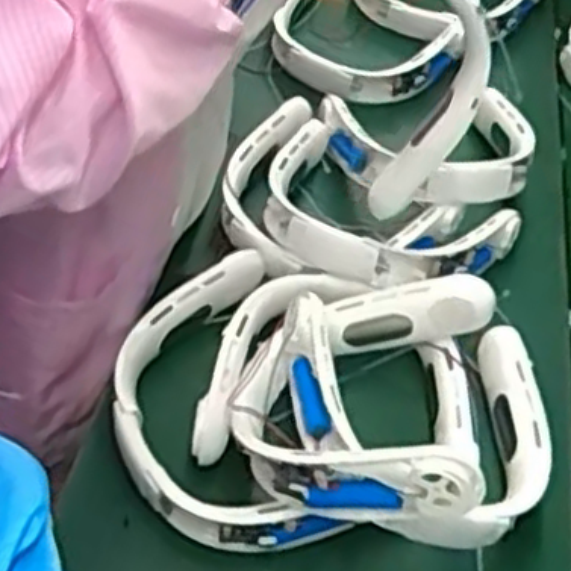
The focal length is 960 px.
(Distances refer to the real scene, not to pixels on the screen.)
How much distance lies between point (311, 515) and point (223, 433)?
0.101 metres

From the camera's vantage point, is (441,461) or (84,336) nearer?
(441,461)

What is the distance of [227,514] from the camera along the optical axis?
731mm

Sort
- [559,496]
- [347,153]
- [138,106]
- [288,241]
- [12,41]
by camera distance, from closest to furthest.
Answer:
1. [12,41]
2. [138,106]
3. [559,496]
4. [288,241]
5. [347,153]

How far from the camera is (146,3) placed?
52.1 cm

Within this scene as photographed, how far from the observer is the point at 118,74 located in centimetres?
52.9

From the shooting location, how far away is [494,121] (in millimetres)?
1040

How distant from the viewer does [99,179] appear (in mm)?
582

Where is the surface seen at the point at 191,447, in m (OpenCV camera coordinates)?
(-0.075, 0.125, 0.779)

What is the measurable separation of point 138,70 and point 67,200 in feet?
0.309

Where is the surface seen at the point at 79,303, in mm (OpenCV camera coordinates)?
(-154, 13, 720)

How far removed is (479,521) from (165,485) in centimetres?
23.1

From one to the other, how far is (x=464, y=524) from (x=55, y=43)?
17.99 inches

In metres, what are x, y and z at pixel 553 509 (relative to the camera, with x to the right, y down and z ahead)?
(0.212, 0.174, 0.803)

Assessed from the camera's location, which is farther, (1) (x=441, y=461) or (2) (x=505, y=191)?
(2) (x=505, y=191)

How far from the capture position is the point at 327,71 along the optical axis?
1.074 metres

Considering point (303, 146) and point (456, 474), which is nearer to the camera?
point (456, 474)

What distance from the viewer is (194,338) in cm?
85.9

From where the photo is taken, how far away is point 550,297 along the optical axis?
980mm

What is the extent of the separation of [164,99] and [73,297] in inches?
8.48

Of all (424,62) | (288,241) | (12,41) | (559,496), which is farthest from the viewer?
(424,62)

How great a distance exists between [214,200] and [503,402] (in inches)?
12.35

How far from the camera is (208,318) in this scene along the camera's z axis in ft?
2.888
